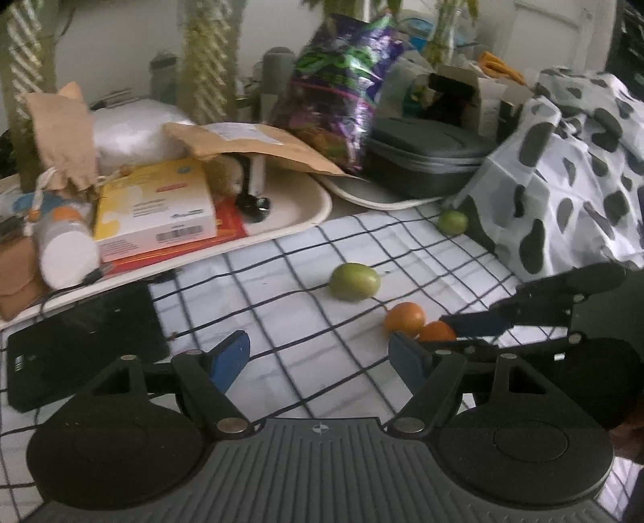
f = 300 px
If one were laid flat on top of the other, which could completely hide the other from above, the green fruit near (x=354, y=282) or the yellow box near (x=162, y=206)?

the yellow box

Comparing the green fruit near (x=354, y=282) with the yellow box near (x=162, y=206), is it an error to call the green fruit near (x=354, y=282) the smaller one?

no

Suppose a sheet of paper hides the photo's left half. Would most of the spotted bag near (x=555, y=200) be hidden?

no

